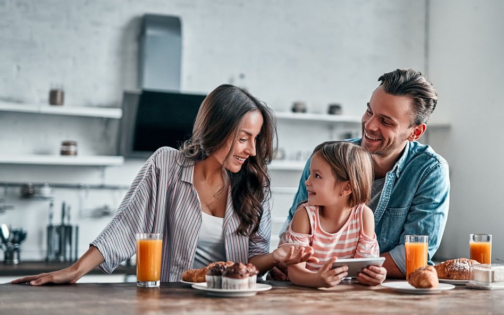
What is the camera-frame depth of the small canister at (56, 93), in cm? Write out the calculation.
Edges: (56, 84), (56, 105)
Physical size parallel to the image plane ~ 17.1 cm
Apparent size = 105 - 84 = 21 px
Focal length ~ 570 px
Depth = focal length * physical size / apparent size = 570 * 17.1 / 21 = 464.1 cm
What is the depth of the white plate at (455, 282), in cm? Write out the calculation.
Edges: (438, 281), (468, 282)
Physical size parallel to the image plane ~ 9.7 cm
Apparent size = sqrt((468 - 438)**2 + (282 - 281)**2) = 30 px
Depth = focal length * physical size / apparent size = 570 * 9.7 / 30 = 184.3 cm
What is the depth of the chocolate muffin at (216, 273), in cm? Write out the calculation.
Edges: (220, 262), (210, 288)
Physical size parallel to the image plane ~ 7.6 cm
Apparent size = sqrt((220 - 210)**2 + (288 - 262)**2) = 28 px
Depth = focal length * physical size / apparent size = 570 * 7.6 / 28 = 154.7 cm
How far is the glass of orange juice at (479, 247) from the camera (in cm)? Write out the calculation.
Edges: (480, 234), (480, 263)
Physical size parallel to the image plane ~ 10.5 cm
Apparent size = 263 - 234 = 29 px
Depth = focal length * physical size / apparent size = 570 * 10.5 / 29 = 206.4 cm
